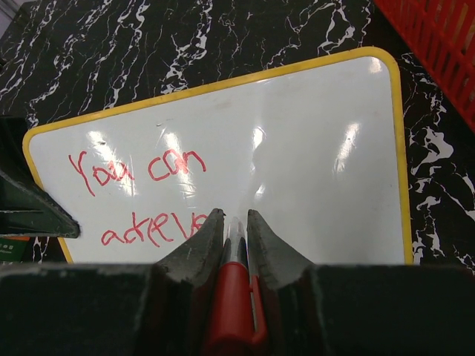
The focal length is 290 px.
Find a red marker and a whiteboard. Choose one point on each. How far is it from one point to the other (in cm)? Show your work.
Red marker: at (231, 333), depth ≈ 6.2 cm
Whiteboard: at (297, 142), depth ≈ 20.5 cm
Offset across the image ≈ 7.3 cm
Depth offset = 20.5 - 6.2 = 14.3 cm
Distance = sqrt(offset across the image^2 + depth offset^2) = sqrt(7.3^2 + 14.3^2) = 16.1 cm
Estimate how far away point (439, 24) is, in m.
0.260
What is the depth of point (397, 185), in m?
0.202
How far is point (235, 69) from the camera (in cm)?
41.0
